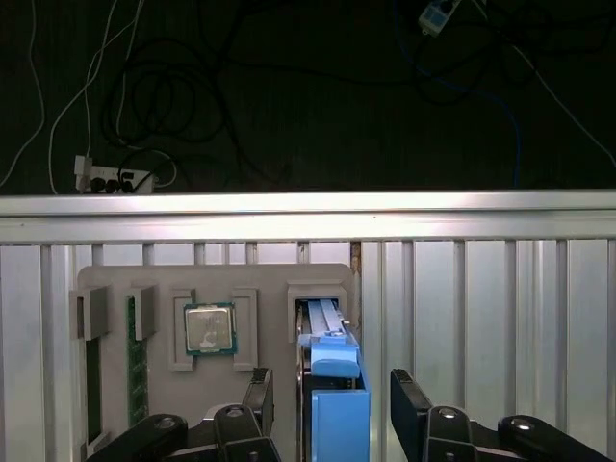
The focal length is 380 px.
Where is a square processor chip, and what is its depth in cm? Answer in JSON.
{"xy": [210, 330], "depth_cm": 27.0}
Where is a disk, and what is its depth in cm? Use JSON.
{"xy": [337, 423], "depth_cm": 13.2}
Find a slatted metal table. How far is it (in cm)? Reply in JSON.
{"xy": [500, 318], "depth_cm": 29.1}
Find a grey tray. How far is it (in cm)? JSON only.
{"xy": [250, 282], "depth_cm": 28.1}
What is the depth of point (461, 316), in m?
0.29
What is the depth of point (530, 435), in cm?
10.1
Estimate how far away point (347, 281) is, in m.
0.28
